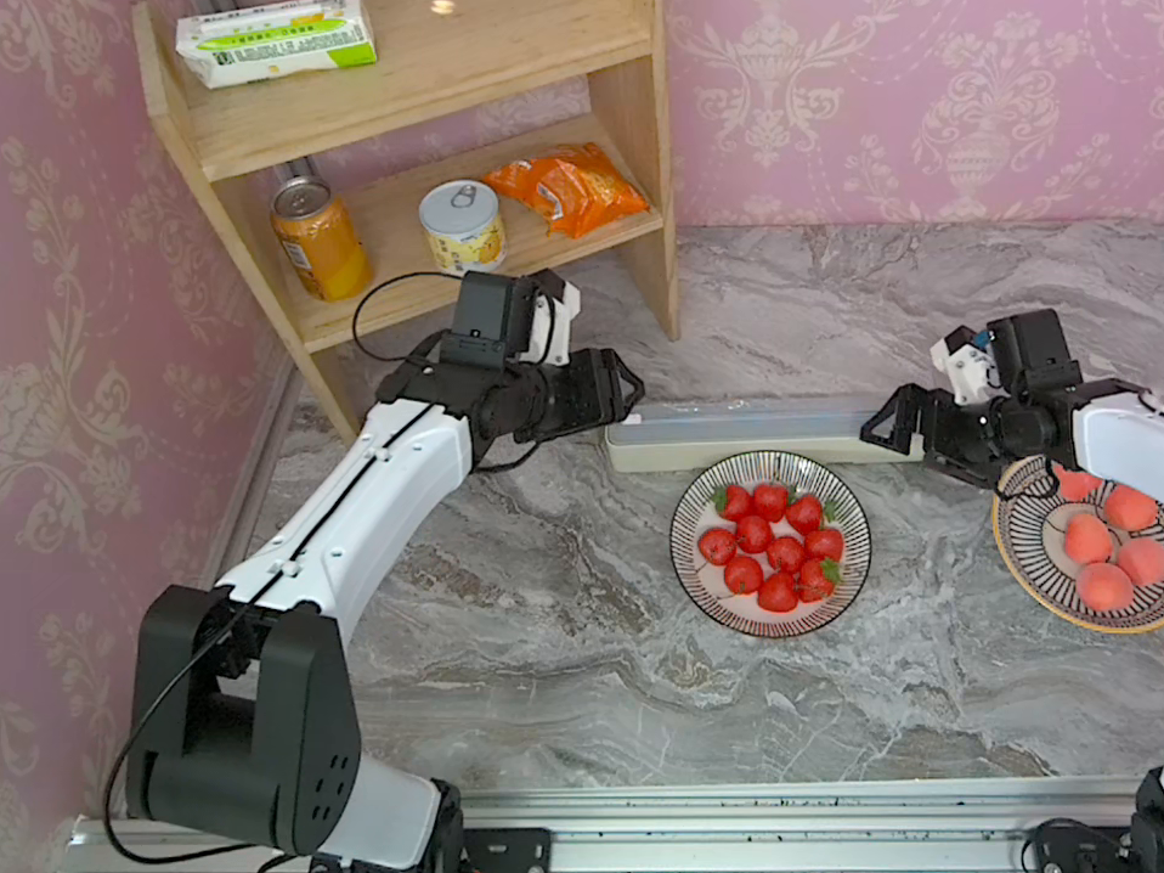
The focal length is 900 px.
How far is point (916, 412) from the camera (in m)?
0.866
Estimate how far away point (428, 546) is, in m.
0.946
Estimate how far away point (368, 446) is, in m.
0.560
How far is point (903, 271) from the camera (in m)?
1.192
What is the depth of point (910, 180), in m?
1.198
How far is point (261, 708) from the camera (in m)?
0.428
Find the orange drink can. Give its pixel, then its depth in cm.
(318, 235), 79.8 cm
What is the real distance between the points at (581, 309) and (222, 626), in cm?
42.3
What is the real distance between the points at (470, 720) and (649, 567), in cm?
21.8
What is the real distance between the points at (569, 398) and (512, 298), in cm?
11.3
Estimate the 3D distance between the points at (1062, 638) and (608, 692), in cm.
44.3
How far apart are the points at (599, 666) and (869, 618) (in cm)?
26.8
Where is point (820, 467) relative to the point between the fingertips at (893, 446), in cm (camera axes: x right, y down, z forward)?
-7.6, 2.3, 0.7
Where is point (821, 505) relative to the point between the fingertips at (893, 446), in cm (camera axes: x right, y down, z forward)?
-7.6, 6.0, -0.7
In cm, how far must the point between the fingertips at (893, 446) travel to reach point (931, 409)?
10.0
